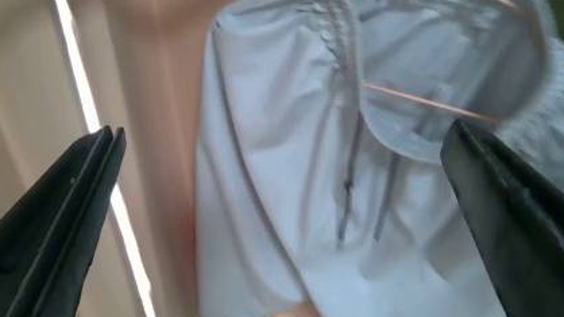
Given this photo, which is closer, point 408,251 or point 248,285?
point 408,251

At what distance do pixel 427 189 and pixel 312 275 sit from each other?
0.737ft

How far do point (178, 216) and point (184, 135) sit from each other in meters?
0.160

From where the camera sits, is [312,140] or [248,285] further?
[248,285]

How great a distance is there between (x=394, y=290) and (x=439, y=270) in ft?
0.258

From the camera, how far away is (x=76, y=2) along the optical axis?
446 mm

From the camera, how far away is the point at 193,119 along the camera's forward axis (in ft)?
2.141

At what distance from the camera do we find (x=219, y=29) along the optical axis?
1.639ft

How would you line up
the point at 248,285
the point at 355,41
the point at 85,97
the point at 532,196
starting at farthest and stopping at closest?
the point at 248,285, the point at 85,97, the point at 355,41, the point at 532,196

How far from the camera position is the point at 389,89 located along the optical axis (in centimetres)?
48.9

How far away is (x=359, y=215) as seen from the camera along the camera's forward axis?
56.3 cm

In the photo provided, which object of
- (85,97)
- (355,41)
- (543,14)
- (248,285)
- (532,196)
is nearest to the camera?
(532,196)

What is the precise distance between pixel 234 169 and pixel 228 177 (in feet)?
0.075

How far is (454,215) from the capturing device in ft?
1.659

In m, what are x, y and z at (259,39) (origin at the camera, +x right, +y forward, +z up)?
(-0.026, 0.480, 0.128)

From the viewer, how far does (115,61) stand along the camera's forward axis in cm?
48.6

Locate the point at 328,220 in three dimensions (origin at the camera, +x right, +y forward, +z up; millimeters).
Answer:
(58, 587, -81)

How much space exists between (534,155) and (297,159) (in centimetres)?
25.2

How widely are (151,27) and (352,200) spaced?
0.335m

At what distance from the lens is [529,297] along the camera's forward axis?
0.120 metres

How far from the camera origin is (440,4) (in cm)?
42.5

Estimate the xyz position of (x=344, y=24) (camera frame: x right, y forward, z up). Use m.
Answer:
(0.058, 0.432, 0.128)
